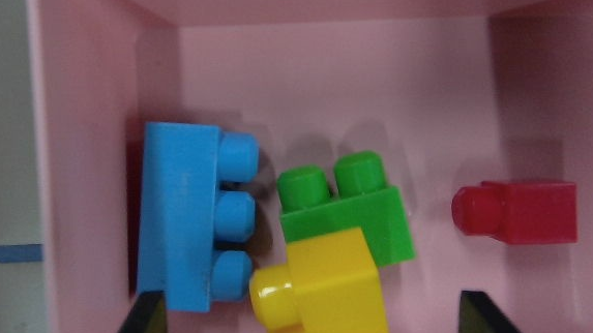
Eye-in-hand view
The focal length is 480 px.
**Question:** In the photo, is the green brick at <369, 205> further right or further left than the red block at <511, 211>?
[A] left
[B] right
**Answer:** [A]

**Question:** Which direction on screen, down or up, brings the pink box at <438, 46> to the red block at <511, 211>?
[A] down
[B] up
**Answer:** [A]

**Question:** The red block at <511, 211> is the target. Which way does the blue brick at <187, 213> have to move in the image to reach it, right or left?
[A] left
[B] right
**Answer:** [B]

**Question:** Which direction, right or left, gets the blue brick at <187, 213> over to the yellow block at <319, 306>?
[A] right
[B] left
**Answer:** [A]

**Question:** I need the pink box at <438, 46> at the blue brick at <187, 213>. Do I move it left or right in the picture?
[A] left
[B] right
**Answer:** [A]

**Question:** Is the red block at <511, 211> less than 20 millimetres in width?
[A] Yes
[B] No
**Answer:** [B]

